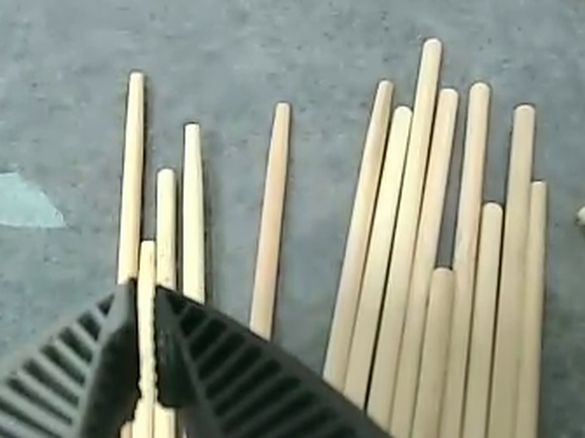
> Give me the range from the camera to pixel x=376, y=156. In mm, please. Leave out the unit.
230
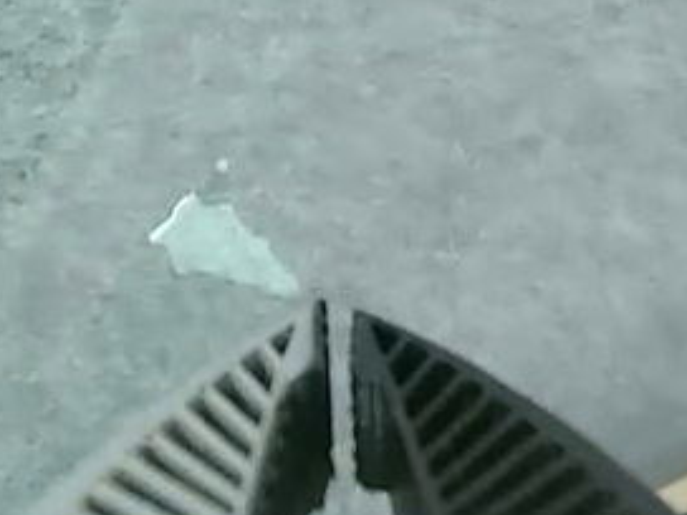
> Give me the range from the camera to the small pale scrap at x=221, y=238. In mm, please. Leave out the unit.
252
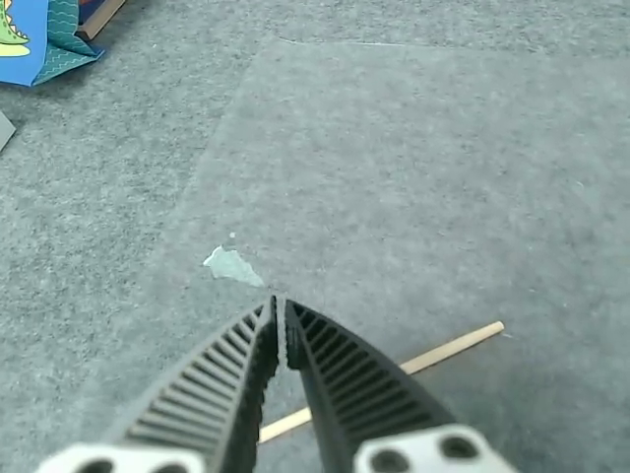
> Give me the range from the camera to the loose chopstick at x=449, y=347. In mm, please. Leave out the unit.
208
